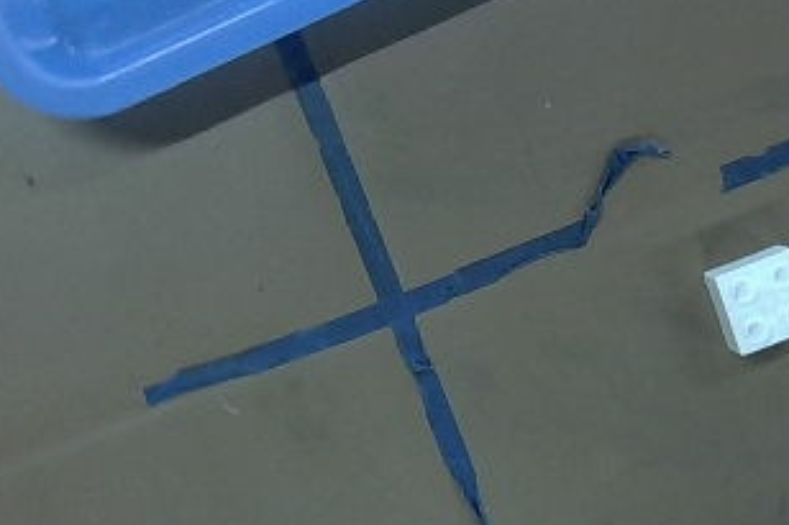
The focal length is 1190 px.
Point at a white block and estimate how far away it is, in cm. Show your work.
Location: (762, 293)
Endpoints: (746, 256), (778, 342)
Apparent size = √((778 - 746)² + (342 - 256)²) = 92 px
Real size ≈ 3.5 cm
Distance = focal length × real size / apparent size = 1190 × 3.5 / 92 = 45.3 cm
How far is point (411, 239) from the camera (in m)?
0.454
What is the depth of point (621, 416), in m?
0.466
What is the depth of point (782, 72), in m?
0.453
